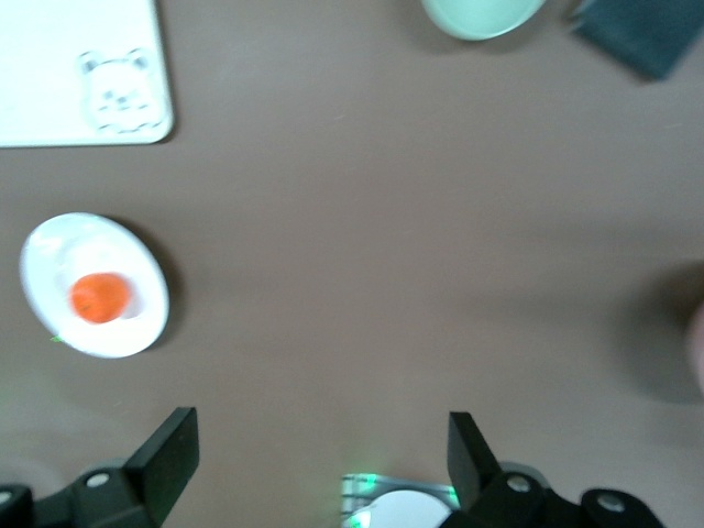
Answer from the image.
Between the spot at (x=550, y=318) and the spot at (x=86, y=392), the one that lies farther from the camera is the spot at (x=86, y=392).
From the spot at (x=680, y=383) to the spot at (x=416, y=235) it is 404 mm.
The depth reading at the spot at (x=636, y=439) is 598 mm.
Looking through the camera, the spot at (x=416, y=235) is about 553 mm away.
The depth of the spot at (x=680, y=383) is 562 mm.
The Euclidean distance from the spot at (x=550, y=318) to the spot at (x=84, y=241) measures 669 mm.
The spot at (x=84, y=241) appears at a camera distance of 622 mm.
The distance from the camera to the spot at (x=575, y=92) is 472 mm.
